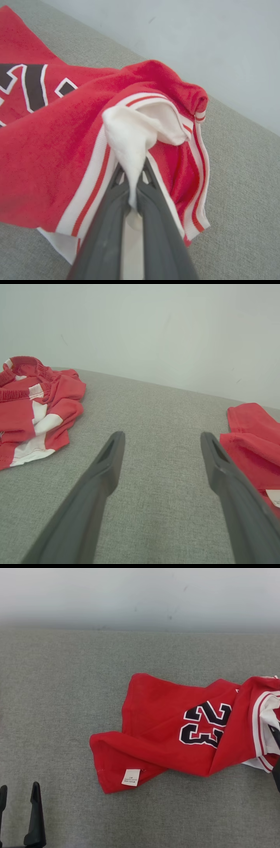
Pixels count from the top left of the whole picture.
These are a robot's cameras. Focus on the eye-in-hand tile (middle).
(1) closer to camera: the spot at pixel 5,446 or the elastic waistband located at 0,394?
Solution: spot at pixel 5,446
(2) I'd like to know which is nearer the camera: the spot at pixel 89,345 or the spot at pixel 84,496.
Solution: spot at pixel 84,496
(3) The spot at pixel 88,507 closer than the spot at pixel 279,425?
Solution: Yes.
